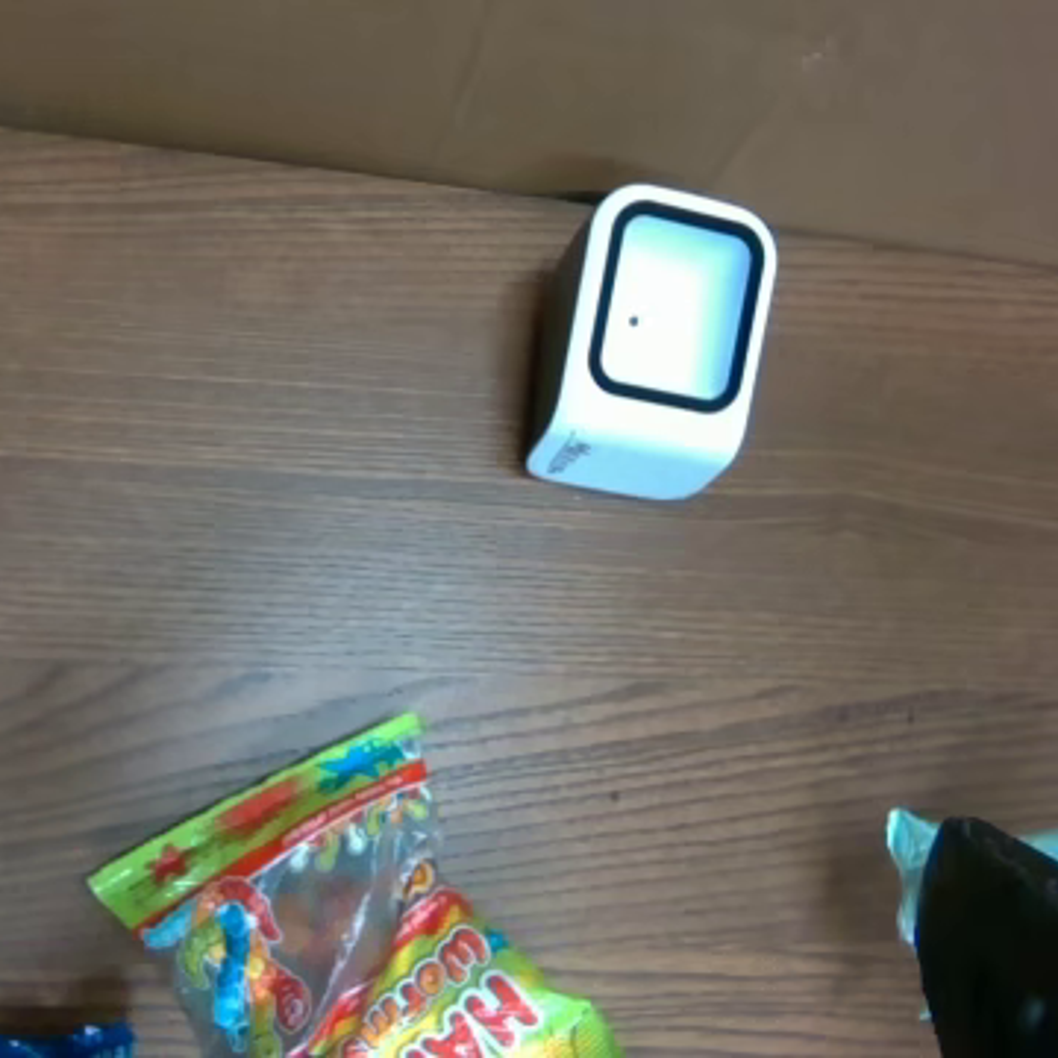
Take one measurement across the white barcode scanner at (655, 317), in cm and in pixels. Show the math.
Actual size ≈ 13.6 cm
Edges: (622, 492), (679, 191)
Apparent size = √((679 − 622)² + (492 − 191)²) = 306 px
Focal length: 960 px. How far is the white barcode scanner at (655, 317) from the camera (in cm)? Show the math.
Depth = focal length × actual size / apparent size = 960 × 13.6 / 306 = 42.7 cm
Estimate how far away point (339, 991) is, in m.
0.353
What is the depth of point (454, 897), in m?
0.370
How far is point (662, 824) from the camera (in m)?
0.438
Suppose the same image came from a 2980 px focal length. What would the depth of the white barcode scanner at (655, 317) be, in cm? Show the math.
Depth = focal length × actual size / apparent size = 2980 × 13.6 / 306 = 132.4 cm
